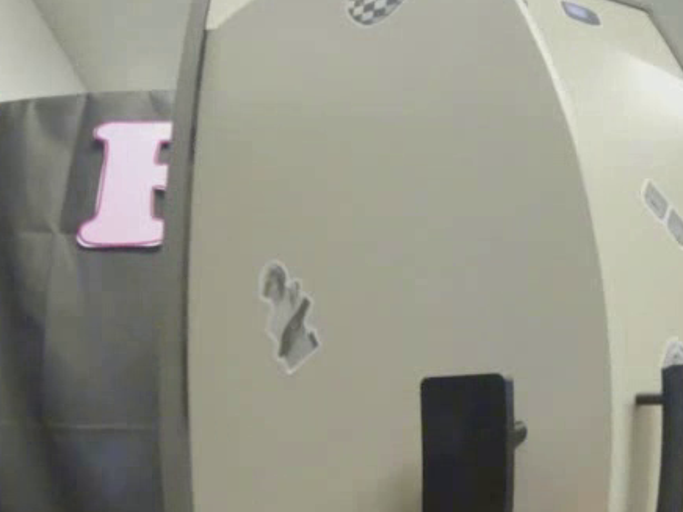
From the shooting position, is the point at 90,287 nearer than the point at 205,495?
No

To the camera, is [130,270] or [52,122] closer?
[130,270]

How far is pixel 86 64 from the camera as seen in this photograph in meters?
2.67

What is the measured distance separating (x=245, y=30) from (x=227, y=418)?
34.9 cm

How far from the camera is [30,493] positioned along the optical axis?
631 mm

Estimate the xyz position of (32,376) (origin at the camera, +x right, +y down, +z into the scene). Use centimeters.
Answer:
(-54.0, 22.0, 72.9)

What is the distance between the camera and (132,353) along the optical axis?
80.0cm

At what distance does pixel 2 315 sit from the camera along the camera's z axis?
30.09 inches

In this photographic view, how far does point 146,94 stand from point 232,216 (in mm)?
1022

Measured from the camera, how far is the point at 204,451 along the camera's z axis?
29.3 cm

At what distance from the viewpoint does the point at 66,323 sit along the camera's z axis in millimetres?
795

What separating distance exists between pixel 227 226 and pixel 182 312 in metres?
0.07

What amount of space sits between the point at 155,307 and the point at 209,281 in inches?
23.09

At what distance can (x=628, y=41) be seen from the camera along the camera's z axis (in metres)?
0.47

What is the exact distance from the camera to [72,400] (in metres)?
0.73

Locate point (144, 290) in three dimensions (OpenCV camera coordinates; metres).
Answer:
(-0.358, 0.063, 0.864)

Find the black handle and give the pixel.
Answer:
(469, 487)

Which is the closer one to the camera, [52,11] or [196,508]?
[196,508]
